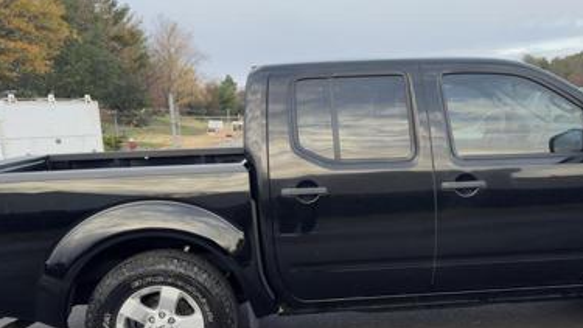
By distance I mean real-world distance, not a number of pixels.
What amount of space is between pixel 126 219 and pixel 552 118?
251 cm

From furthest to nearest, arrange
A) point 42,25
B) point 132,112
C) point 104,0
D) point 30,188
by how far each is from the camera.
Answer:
1. point 104,0
2. point 132,112
3. point 42,25
4. point 30,188

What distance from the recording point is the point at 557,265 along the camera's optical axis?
13.4 ft

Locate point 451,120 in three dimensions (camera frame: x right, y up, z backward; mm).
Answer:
(935, 256, -4112)

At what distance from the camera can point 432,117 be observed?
4.10 metres

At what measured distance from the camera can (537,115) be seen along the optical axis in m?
4.14

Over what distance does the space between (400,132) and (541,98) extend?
888 mm

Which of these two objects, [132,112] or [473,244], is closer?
[473,244]

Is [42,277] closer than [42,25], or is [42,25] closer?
[42,277]

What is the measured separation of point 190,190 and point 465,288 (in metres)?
1.69

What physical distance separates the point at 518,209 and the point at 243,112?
5.64 feet

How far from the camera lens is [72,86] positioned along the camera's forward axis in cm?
4638

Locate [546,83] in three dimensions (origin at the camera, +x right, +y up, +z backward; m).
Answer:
(1.51, 0.48, -4.14)

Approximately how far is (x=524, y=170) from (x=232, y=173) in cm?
167

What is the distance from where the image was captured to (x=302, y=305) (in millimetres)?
4161

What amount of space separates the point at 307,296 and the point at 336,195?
2.07 feet

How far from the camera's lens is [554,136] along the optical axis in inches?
162

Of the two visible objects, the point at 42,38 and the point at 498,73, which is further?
the point at 42,38

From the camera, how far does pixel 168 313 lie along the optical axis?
4022 mm

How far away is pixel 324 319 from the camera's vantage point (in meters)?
5.20

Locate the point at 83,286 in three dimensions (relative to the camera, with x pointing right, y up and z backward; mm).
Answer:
(-1218, -726, -4314)

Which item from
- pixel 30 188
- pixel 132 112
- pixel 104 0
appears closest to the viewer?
pixel 30 188

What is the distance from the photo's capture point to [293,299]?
415cm
